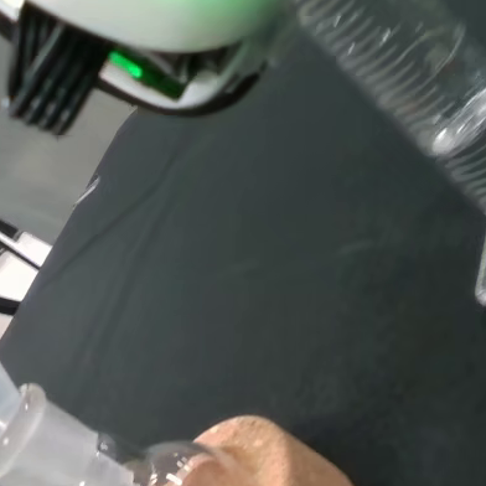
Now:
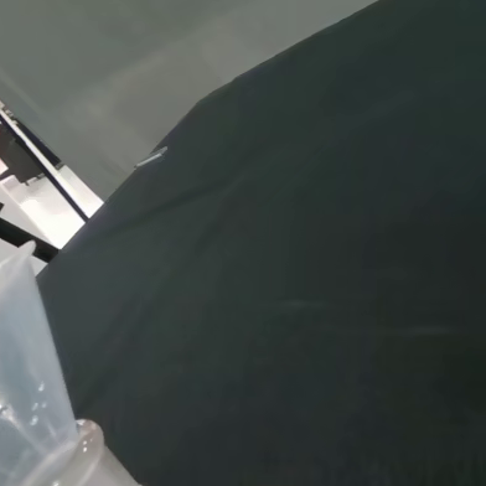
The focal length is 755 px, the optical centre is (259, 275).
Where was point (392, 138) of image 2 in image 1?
[290, 97]
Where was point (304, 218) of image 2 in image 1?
[229, 193]
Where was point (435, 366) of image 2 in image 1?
[359, 274]
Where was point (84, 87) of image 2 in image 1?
[15, 150]
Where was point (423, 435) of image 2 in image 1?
[358, 334]
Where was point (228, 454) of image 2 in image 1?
[201, 414]
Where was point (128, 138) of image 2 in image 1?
[71, 187]
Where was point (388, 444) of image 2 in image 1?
[332, 353]
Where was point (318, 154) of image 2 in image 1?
[230, 133]
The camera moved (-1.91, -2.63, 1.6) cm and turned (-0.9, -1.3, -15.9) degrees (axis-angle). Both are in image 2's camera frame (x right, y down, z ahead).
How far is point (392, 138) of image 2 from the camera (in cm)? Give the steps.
Match in image 1: (290, 97)
Lens distortion: small
Without the rotation = (290, 97) rotated by (0.9, 1.3, 15.9) degrees = (357, 102)
Shift in y = 102 - 138 = -36 px
Pixels from centre = 102 - 275 = -173 px
Depth = (focal length × move down - pixels from centre × move ahead) / shift = (755 × (-2.63) - (-173) × 1.6) / (-36) = (-1985.65 - (-276.8)) / (-36) = -1708.85 / (-36) = 47.5 cm
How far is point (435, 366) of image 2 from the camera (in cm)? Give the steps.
Match in image 1: (359, 274)
Lens distortion: small
Without the rotation = (359, 274) rotated by (0.9, 1.3, 15.9) degrees = (374, 292)
Shift in y = 292 - 366 = -74 px
Pixels from centre = 292 - 275 = 17 px
Depth = (focal length × move down - pixels from centre × move ahead) / shift = (755 × (-2.63) - 17 × 1.6) / (-74) = (-1985.65 - 27.2) / (-74) = -2012.85 / (-74) = 27.2 cm
